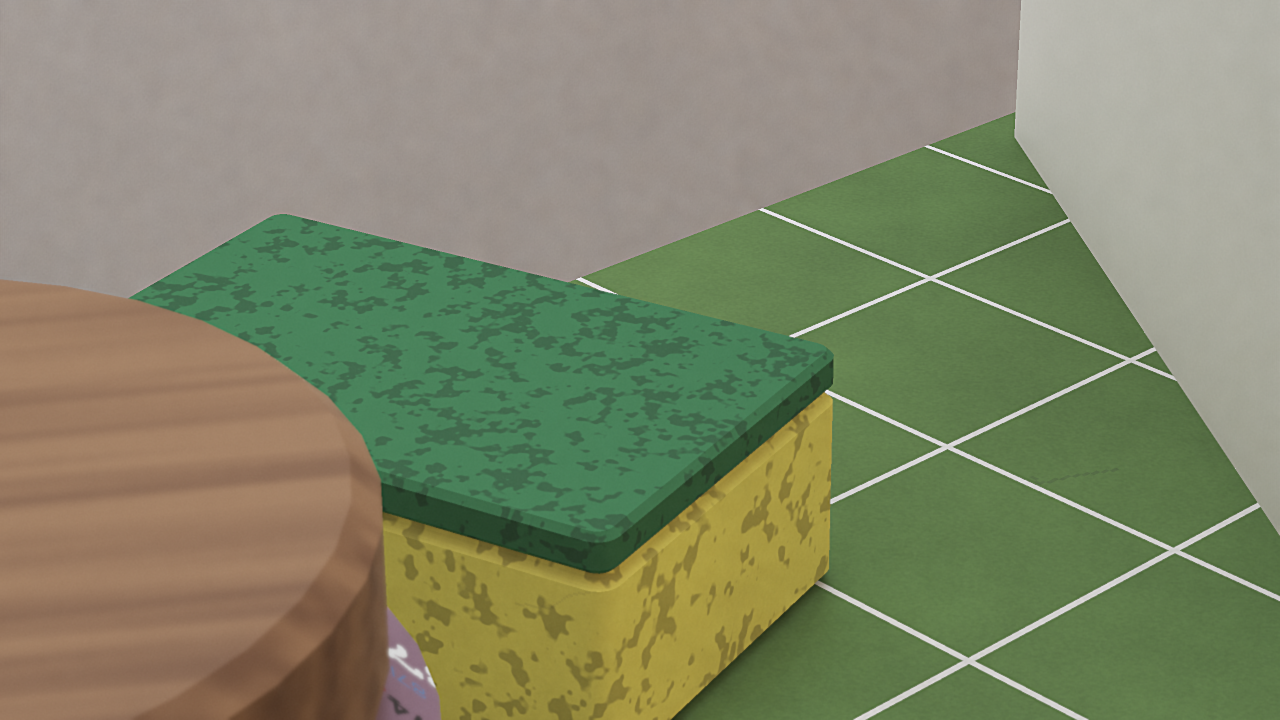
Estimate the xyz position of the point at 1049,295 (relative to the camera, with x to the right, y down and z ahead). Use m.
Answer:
(0.070, -0.011, 0.523)

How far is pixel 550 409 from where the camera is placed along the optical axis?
405 millimetres

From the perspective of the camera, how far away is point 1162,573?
17.22 inches

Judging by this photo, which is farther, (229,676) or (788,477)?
(788,477)

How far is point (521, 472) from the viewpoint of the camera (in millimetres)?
389

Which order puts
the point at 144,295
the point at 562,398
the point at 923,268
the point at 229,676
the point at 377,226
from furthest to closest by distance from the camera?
the point at 377,226 → the point at 923,268 → the point at 144,295 → the point at 562,398 → the point at 229,676

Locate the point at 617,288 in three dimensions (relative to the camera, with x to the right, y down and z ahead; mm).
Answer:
(-4, -12, 527)

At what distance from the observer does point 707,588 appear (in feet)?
1.316

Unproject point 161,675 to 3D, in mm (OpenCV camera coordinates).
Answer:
(-29, 19, 183)

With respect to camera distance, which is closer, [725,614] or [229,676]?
[229,676]

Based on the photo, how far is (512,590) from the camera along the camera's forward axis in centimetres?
38.4

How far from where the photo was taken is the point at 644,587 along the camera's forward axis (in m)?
0.385

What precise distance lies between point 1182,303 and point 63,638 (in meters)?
0.325

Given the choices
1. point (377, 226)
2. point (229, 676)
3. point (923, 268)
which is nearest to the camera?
point (229, 676)

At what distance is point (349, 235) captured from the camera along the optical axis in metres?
0.457

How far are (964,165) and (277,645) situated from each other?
40.1cm

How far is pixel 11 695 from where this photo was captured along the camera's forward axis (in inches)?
7.12

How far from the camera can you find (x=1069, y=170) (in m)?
0.550

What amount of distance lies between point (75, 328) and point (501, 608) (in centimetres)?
16.5

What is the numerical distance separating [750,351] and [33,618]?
238 millimetres

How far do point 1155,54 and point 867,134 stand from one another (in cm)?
47.0

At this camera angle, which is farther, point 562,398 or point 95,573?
point 562,398
